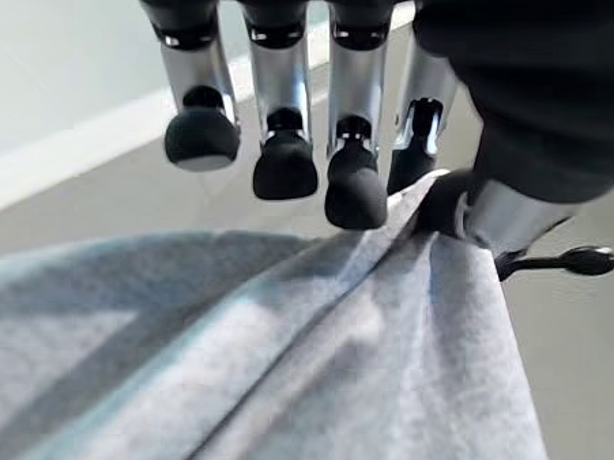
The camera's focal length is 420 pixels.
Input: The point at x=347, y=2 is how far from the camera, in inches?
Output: ~2.9 inches
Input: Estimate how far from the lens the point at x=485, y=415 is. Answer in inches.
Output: ~3.5 inches
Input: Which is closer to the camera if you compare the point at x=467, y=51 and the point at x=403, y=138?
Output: the point at x=467, y=51
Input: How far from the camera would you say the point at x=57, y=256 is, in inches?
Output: ~4.3 inches
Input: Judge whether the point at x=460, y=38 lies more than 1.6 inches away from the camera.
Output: yes
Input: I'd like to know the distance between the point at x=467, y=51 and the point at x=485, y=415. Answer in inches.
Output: ~2.9 inches
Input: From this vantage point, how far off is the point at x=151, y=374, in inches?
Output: ~3.5 inches
